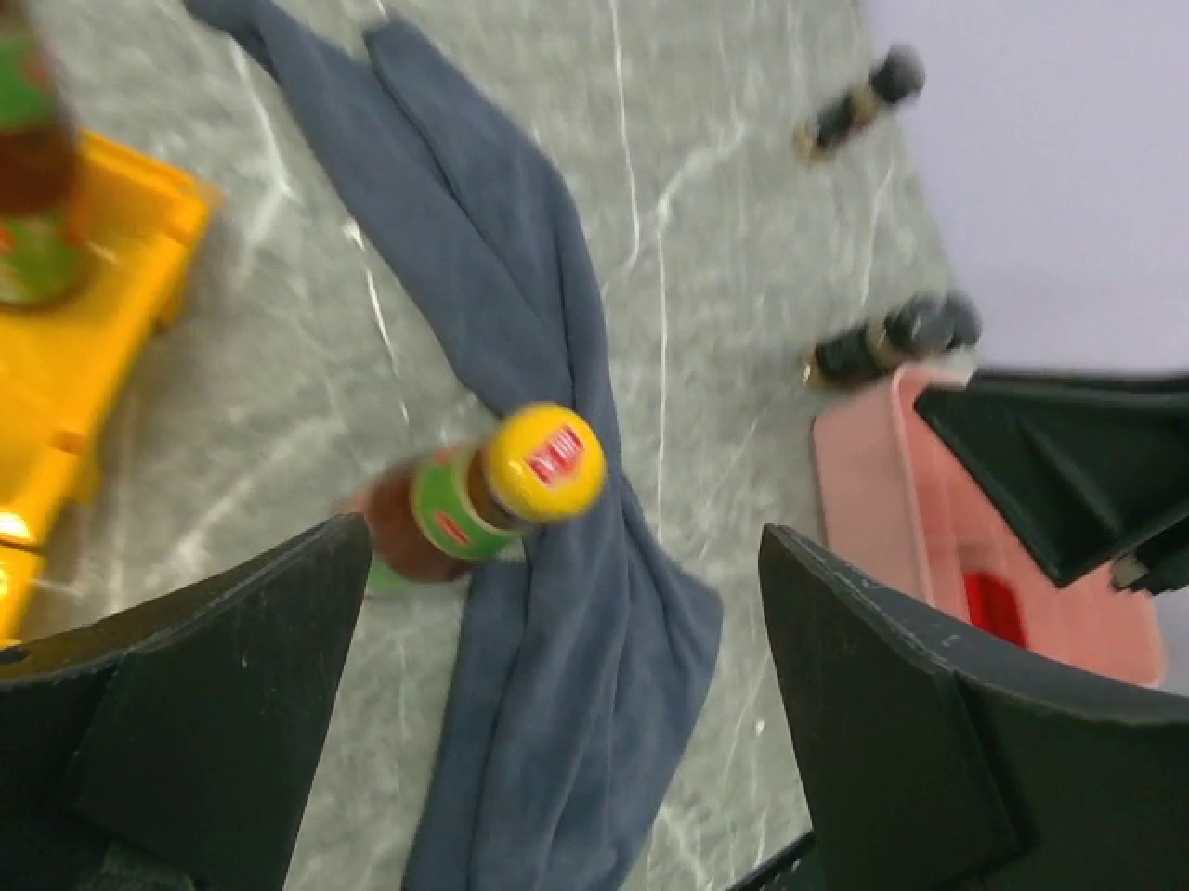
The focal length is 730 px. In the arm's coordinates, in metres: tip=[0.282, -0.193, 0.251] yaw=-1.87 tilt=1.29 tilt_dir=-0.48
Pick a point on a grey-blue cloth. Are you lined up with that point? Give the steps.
Grey-blue cloth: pixel (587, 648)
Going straight down, the gripper lands at: (307, 635)
Offset right in the image ≈ 0.140 m
Offset up in the image ≈ 0.002 m
Image right, in the arm's axes = (cos(yaw), sin(yaw)) = (cos(-1.87), sin(-1.87)) = (-0.295, -0.956)
Image up, in the arm's axes = (-sin(yaw), cos(yaw)) = (0.956, -0.295)
Move = offset right × image right + offset up × image up = 0.140 × (-0.295, -0.956) + 0.002 × (0.956, -0.295) = (-0.039, -0.134) m
New position = tip + move = (0.282, -0.193) + (-0.039, -0.134) = (0.243, -0.327) m
Length of the move = √((-0.039)² + (-0.134)²) = 0.140 m
Lined up (within 0.02 m)? 0.140 ≥ 0.02, so no
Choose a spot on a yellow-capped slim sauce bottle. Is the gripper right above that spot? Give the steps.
Yellow-capped slim sauce bottle: pixel (443, 511)
Going straight down, the gripper lands at: (307, 635)
Offset right in the image ≈ 0.006 m
Offset up in the image ≈ 0.027 m
Image right, in the arm's axes = (cos(yaw), sin(yaw)) = (cos(-1.87), sin(-1.87)) = (-0.295, -0.956)
Image up, in the arm's axes = (-sin(yaw), cos(yaw)) = (0.956, -0.295)
Move = offset right × image right + offset up × image up = 0.006 × (-0.295, -0.956) + 0.027 × (0.956, -0.295) = (0.024, -0.014) m
New position = tip + move = (0.282, -0.193) + (0.024, -0.014) = (0.306, -0.207) m
Length of the move = √(0.024² + (-0.014)²) = 0.028 m
Lined up (within 0.02 m)? 0.028 ≥ 0.02, so no
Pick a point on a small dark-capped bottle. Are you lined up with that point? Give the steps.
Small dark-capped bottle: pixel (931, 325)
Going straight down, the gripper lands at: (307, 635)
Offset right in the image ≈ 0.345 m
Offset up in the image ≈ 0.216 m
Image right, in the arm's axes = (cos(yaw), sin(yaw)) = (cos(-1.87), sin(-1.87)) = (-0.295, -0.956)
Image up, in the arm's axes = (-sin(yaw), cos(yaw)) = (0.956, -0.295)
Move = offset right × image right + offset up × image up = 0.345 × (-0.295, -0.956) + 0.216 × (0.956, -0.295) = (0.105, -0.394) m
New position = tip + move = (0.282, -0.193) + (0.105, -0.394) = (0.387, -0.587) m
Length of the move = √(0.105² + (-0.394)²) = 0.408 m
Lined up (within 0.02 m)? 0.408 ≥ 0.02, so no
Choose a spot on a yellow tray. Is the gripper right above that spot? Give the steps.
Yellow tray: pixel (67, 353)
Going straight down, the gripper lands at: (307, 635)
Offset right in the image ≈ -0.116 m
Offset up in the image ≈ 0.109 m
Image right, in the arm's axes = (cos(yaw), sin(yaw)) = (cos(-1.87), sin(-1.87)) = (-0.295, -0.956)
Image up, in the arm's axes = (-sin(yaw), cos(yaw)) = (0.956, -0.295)
Move = offset right × image right + offset up × image up = -0.116 × (-0.295, -0.956) + 0.109 × (0.956, -0.295) = (0.138, 0.079) m
New position = tip + move = (0.282, -0.193) + (0.138, 0.079) = (0.420, -0.114) m
Length of the move = √(0.138² + 0.079²) = 0.159 m
Lined up (within 0.02 m)? 0.159 ≥ 0.02, so no
